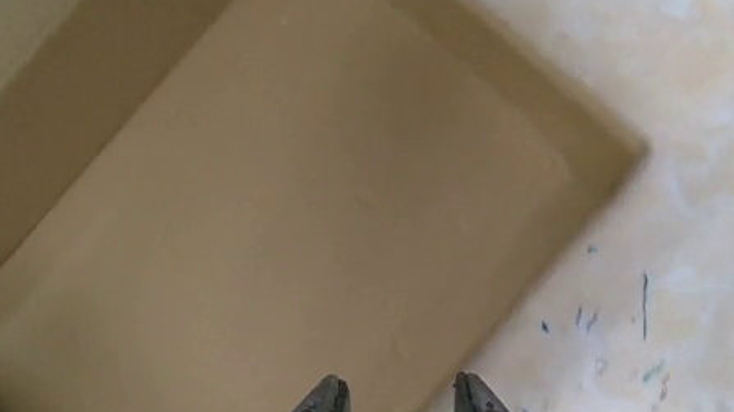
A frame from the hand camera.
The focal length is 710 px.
Report fingertip-to-box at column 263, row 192 range. (in mm)
=> 172
